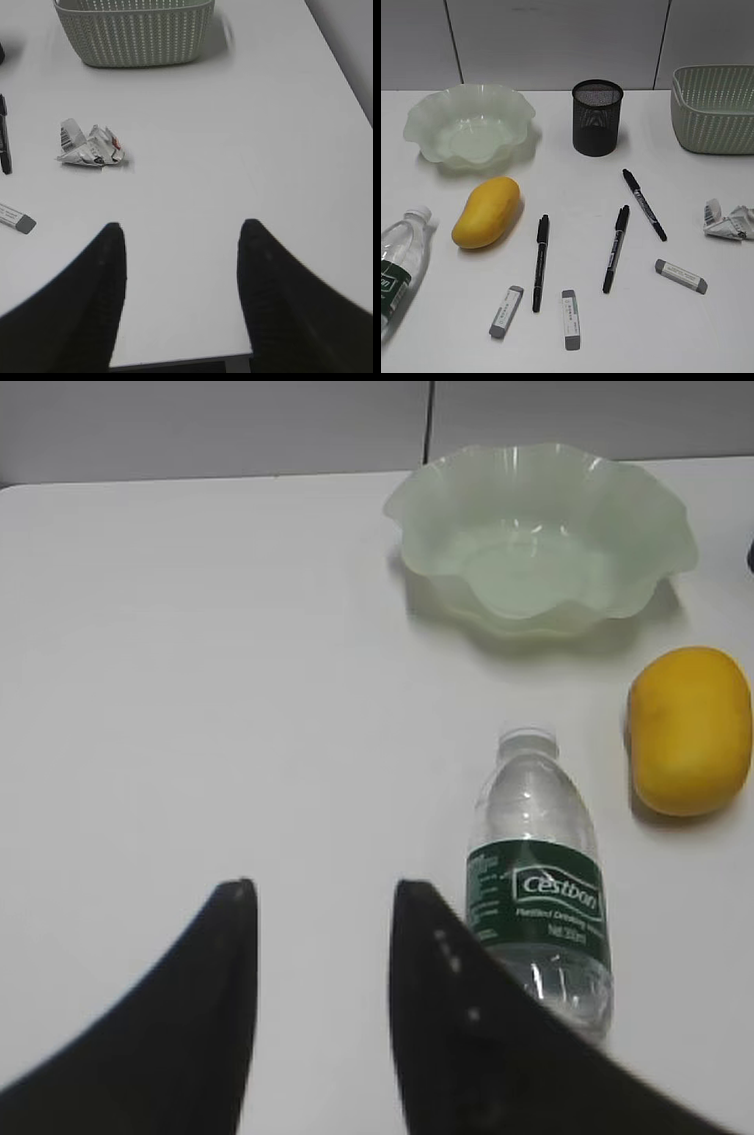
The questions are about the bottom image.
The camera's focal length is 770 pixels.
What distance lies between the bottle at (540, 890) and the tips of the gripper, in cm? 24.2
